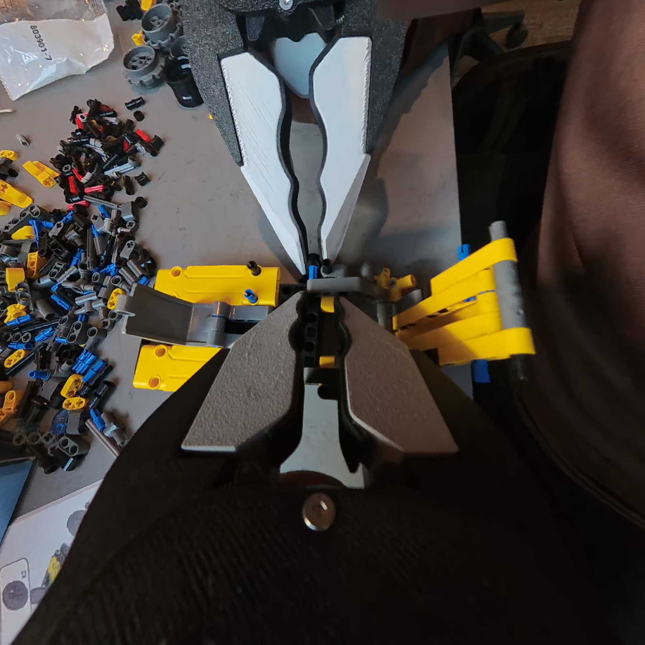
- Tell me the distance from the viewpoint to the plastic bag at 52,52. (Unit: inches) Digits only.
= 9.6
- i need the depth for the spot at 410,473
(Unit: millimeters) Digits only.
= 61
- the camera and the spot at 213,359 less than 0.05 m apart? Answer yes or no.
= No.
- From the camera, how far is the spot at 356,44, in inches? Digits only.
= 4.4
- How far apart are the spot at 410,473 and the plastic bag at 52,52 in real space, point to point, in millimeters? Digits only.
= 424
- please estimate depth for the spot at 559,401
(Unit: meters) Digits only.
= 0.202
